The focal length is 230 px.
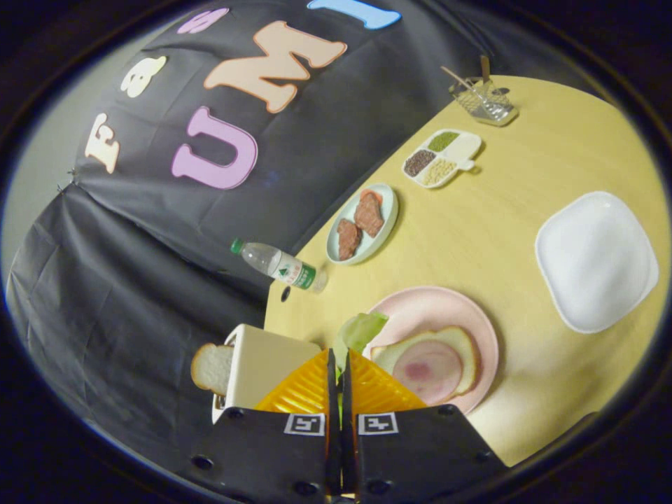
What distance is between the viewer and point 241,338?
0.28m

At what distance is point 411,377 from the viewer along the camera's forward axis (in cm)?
19.7

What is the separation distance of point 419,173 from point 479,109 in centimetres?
20.8

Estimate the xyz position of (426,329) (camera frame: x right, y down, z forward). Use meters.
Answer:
(0.104, 0.101, 0.235)

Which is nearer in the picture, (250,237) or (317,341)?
(317,341)

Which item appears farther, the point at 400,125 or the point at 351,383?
the point at 400,125

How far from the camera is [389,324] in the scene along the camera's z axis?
284 millimetres

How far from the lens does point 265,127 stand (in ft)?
1.99

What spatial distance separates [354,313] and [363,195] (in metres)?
0.32

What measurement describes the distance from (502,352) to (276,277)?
1.412 ft

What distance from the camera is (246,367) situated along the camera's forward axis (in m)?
0.25

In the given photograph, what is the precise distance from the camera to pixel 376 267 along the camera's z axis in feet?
1.31

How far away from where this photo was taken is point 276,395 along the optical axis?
84 millimetres

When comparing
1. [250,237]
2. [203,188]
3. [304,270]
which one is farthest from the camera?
[250,237]

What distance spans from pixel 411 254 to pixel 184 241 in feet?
2.98

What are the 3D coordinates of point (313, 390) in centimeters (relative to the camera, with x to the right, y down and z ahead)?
(-1.1, 7.4, 8.9)

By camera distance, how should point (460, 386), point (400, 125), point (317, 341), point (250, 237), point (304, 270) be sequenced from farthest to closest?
1. point (250, 237)
2. point (400, 125)
3. point (304, 270)
4. point (317, 341)
5. point (460, 386)

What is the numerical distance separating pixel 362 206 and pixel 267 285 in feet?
2.26

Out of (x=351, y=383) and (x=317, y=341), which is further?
(x=317, y=341)

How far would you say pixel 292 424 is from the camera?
0.06 meters

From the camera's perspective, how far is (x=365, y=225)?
46.1cm

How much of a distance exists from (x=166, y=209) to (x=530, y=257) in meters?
1.08

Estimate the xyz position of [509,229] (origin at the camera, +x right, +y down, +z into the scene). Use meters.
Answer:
(0.210, -0.034, 0.220)
